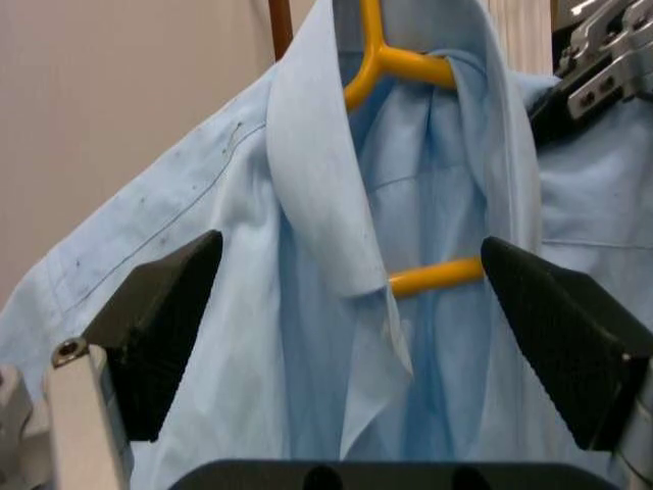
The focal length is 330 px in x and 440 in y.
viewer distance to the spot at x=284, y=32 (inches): 33.4
